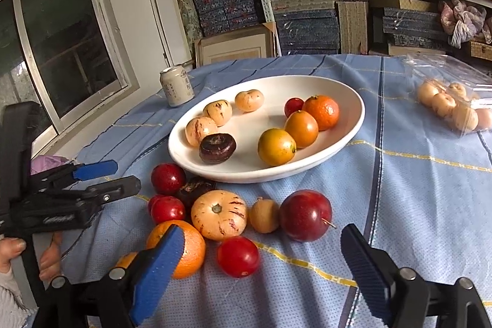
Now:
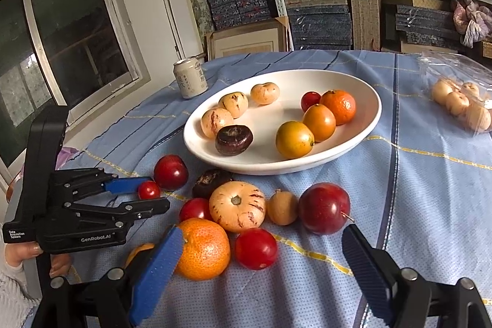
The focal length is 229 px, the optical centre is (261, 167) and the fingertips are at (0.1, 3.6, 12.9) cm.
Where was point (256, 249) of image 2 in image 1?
[238, 257]
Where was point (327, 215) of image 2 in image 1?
[308, 223]
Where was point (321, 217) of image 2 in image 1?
[301, 224]
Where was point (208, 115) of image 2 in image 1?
[192, 124]
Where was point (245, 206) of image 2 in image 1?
[225, 213]
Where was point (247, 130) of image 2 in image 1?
[230, 138]
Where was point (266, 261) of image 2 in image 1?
[248, 268]
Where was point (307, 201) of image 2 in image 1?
[287, 209]
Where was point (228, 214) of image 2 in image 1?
[209, 222]
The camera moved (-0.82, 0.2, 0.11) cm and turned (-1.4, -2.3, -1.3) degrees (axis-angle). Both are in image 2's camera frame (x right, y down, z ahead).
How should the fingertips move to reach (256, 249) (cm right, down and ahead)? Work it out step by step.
In image 1: (238, 257)
Lens distortion: too large to triangulate
Estimated depth ≈ 14.7 cm
Right of the camera ≈ -0.3 cm
Down from the camera ≈ 5.5 cm
From the fingertips = (right, down, depth) − fingertips = (-0.3, 5.5, 14.7) − (0.1, 3.6, 12.9) = (-0.4, 1.9, 1.8) cm
Between the fingers? no
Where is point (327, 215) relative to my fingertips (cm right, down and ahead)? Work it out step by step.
In image 1: (308, 223)
Lens distortion: too large to triangulate
Estimated depth ≈ 15.0 cm
Right of the camera ≈ 4.5 cm
Down from the camera ≈ 3.3 cm
From the fingertips = (right, down, depth) − fingertips = (4.5, 3.3, 15.0) − (0.1, 3.6, 12.9) = (4.4, -0.3, 2.1) cm
Between the fingers? no
